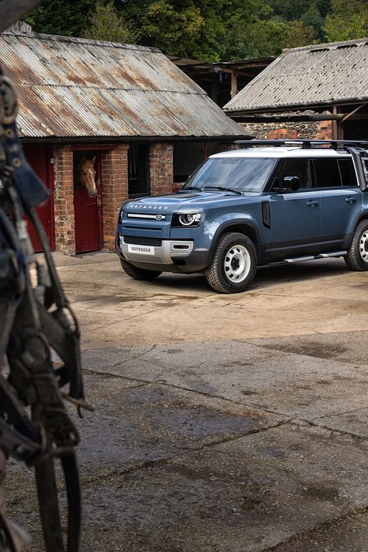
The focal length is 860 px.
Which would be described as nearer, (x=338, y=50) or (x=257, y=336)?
(x=257, y=336)

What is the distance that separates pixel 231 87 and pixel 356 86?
5778 millimetres

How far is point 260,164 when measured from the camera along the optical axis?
13.6 m

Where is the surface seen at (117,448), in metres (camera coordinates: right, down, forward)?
(-0.44, 1.13, 5.73)

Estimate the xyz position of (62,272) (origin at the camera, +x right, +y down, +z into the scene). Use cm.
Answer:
(-213, -7, 1507)

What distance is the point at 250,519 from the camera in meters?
4.60

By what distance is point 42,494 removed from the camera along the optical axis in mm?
2585

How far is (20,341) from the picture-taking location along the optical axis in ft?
7.62

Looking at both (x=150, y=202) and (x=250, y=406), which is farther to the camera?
(x=150, y=202)

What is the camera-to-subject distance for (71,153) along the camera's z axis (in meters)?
17.0

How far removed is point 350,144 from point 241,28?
4012 centimetres

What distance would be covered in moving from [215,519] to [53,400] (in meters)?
2.50

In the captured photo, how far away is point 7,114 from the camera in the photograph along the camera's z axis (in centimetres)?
226

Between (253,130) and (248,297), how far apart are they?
42.4ft

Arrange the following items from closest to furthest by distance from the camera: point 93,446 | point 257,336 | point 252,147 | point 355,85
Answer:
point 93,446 → point 257,336 → point 252,147 → point 355,85

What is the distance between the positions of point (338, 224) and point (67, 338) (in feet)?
40.1

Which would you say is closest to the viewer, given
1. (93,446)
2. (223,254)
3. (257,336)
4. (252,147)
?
(93,446)

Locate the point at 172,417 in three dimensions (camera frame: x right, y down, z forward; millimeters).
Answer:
(-83, 1034, 6389)

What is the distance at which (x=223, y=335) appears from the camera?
945 centimetres

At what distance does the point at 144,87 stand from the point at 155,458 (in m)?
16.6

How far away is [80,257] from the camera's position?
17325mm

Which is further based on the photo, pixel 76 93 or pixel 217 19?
pixel 217 19

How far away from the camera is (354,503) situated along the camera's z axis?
189 inches
